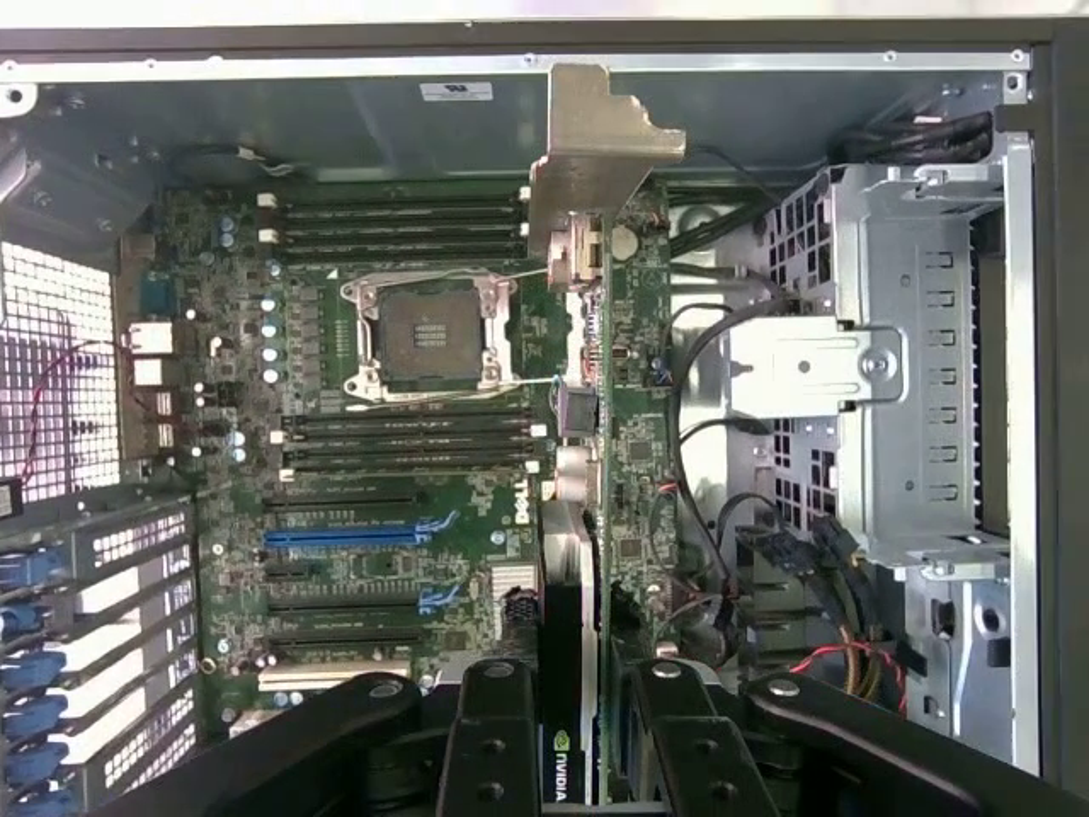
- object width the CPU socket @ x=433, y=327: 8.5 centimetres
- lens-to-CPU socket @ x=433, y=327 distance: 39.3 centimetres
